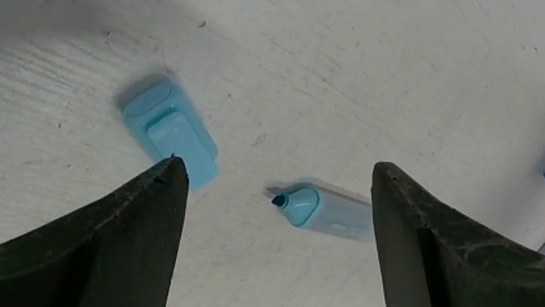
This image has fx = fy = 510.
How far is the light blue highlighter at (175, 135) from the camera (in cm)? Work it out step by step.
Physical span ≈ 2.2 cm
Endpoints: (150, 153), (200, 119)
Span in the image = √((200 - 150)² + (153 - 119)²) = 60 px
Distance = focal length × physical span / span in the image = 510 × 2.2 / 60 = 18.7 cm
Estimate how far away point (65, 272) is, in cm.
7.5
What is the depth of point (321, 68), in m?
0.234
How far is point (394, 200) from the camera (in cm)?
11.3
